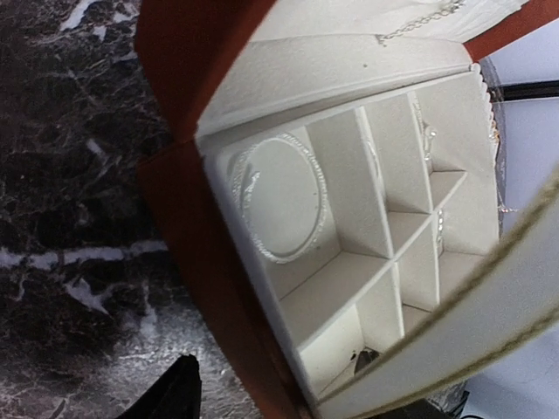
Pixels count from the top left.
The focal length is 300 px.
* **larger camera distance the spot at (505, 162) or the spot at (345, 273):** spot at (505, 162)
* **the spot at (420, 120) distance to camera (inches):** 8.8
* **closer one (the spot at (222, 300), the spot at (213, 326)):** spot at (222, 300)
